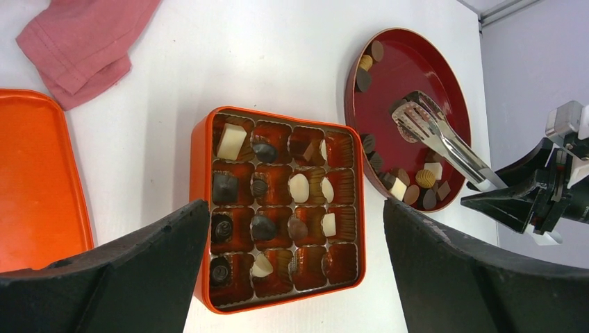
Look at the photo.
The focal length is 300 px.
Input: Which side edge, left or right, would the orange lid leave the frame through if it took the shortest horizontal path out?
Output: left
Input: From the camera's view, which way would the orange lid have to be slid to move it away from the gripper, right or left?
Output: left
